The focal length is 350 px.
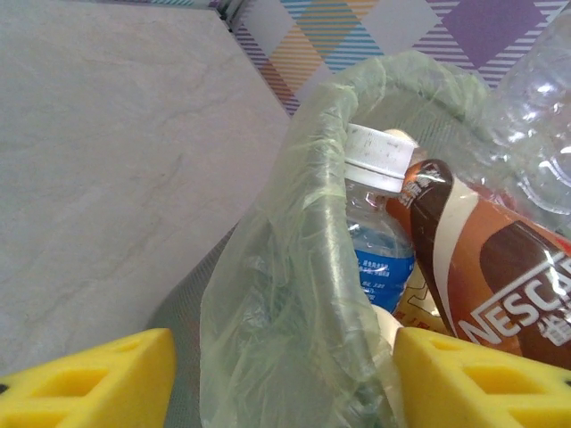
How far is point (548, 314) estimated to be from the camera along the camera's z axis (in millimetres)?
109

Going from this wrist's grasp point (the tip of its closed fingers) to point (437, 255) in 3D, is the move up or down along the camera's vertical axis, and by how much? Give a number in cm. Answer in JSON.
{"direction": "up", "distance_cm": 2.0}

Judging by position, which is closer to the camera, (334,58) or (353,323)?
(353,323)

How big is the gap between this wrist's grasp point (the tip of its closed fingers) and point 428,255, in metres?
0.071

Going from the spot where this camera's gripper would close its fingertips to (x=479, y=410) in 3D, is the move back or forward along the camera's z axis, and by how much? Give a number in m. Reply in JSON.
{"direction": "back", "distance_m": 0.037}

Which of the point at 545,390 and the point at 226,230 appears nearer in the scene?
the point at 545,390

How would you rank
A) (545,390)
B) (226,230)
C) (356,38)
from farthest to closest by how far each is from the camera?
(356,38)
(226,230)
(545,390)

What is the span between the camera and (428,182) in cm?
13.9

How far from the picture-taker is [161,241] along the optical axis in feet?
1.222

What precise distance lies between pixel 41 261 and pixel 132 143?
16.6 centimetres

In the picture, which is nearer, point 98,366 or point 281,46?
point 98,366

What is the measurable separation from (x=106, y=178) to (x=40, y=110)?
0.096 m

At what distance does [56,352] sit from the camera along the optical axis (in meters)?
0.278

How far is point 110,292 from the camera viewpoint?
321 millimetres

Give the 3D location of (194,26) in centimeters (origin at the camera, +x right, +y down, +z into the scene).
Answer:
(-14.1, -30.9, 56.7)

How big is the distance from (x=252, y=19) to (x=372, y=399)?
728 millimetres

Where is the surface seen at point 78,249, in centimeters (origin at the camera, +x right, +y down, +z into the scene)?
(-18.6, 3.1, 32.1)

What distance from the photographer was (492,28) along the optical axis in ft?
1.513

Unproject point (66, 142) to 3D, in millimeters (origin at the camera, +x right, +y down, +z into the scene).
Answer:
(-221, -75, 358)

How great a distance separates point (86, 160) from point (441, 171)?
350mm

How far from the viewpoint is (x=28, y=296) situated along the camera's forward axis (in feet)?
0.928

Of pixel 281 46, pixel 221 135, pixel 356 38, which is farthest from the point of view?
pixel 281 46

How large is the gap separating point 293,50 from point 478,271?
0.618 m

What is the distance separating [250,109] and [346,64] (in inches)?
7.39

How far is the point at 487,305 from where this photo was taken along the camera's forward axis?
11.7 cm

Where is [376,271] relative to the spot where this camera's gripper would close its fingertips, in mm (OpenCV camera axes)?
(34, -15, 34)

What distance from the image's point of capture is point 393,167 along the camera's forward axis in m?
0.138
